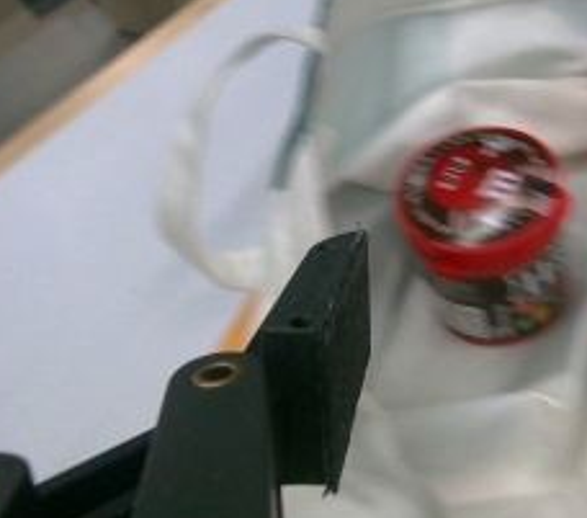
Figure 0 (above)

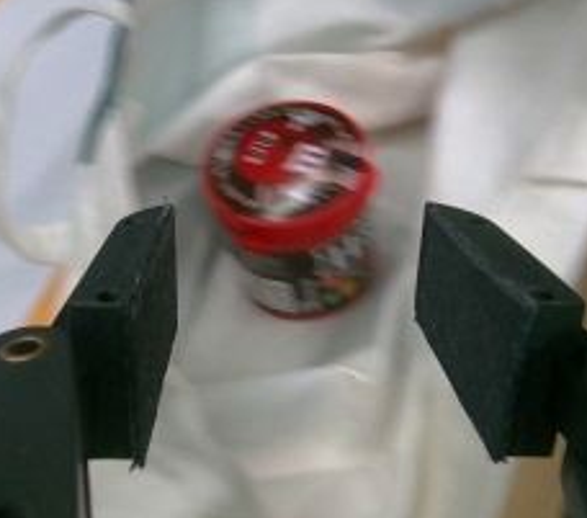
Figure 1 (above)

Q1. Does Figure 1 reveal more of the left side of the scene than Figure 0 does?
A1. no

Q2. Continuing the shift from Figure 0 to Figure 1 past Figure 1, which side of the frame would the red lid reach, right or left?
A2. left

